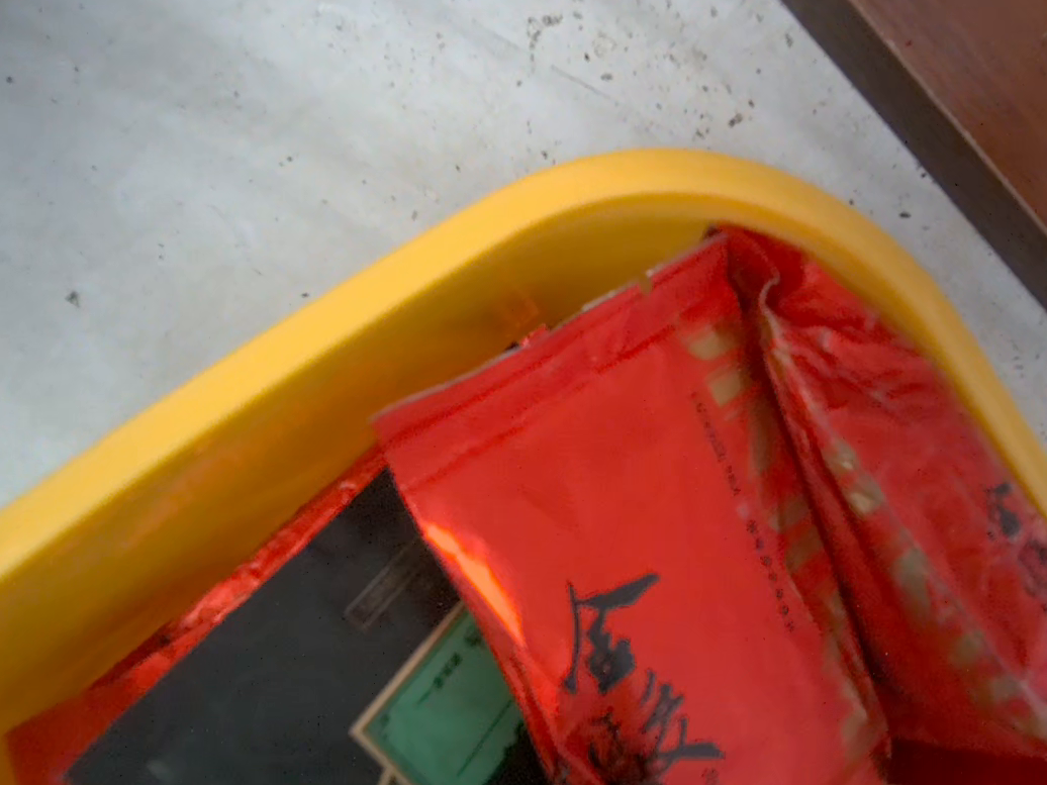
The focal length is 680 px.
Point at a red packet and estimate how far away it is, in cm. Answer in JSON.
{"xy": [592, 470], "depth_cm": 9.0}
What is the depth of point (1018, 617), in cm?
9.0
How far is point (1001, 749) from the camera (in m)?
0.10
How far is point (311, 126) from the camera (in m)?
0.14
